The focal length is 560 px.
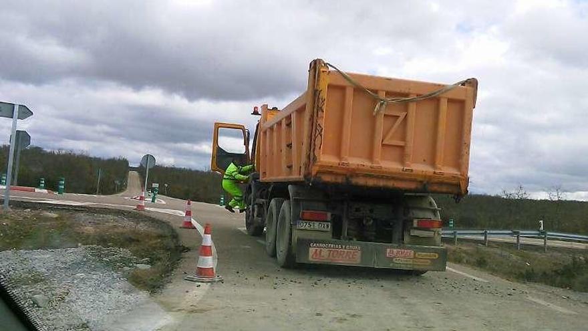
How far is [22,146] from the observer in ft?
52.7

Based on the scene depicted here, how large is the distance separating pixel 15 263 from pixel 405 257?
608 cm

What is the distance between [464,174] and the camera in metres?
8.52

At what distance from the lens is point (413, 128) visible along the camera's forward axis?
8.50m

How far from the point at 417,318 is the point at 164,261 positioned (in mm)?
5178

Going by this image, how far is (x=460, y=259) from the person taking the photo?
16.0 meters

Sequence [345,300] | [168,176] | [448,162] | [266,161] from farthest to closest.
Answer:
1. [168,176]
2. [266,161]
3. [448,162]
4. [345,300]

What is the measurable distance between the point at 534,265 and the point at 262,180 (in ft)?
39.0

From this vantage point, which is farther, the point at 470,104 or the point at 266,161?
the point at 266,161

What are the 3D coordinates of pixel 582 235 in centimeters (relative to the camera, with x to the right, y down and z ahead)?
(1518, 369, 2941)

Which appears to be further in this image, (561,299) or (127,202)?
(127,202)

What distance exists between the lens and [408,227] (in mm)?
9148

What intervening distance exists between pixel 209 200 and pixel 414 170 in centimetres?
4370

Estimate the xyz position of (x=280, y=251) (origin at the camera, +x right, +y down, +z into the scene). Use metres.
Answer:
(-0.23, 1.51, 9.81)

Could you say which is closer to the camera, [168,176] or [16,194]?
[16,194]

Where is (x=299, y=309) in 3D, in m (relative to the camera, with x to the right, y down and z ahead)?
(0.07, 1.69, 6.55)

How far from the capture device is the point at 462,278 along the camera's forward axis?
32.6 ft

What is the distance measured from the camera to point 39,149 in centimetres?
6625

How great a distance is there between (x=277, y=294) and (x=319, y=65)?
3259mm

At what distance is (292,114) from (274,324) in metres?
4.63

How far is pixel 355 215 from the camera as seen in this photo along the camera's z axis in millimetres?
9297

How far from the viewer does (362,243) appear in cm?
877

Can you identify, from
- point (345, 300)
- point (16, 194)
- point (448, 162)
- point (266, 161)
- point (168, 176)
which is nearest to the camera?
point (345, 300)
